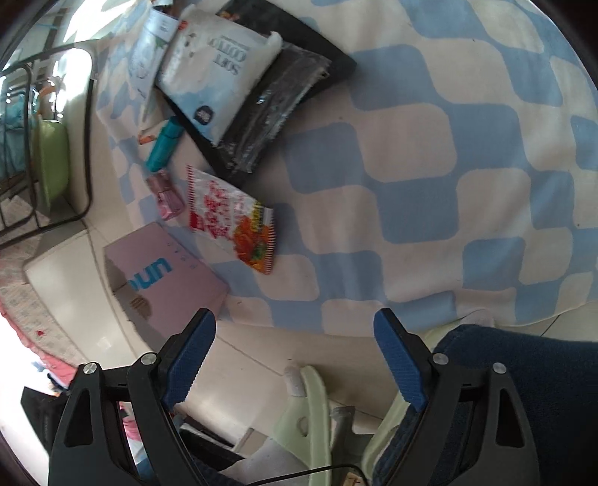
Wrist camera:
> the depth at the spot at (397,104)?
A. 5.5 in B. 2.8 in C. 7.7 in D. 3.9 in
D.
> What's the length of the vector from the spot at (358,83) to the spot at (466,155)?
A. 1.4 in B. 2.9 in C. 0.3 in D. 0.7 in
B.
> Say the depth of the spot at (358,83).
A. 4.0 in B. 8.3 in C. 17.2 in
A.
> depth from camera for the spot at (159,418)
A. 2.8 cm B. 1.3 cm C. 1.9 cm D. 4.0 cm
D.
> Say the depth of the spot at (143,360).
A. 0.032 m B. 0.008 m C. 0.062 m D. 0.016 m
C.
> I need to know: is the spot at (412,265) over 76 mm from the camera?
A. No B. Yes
B.
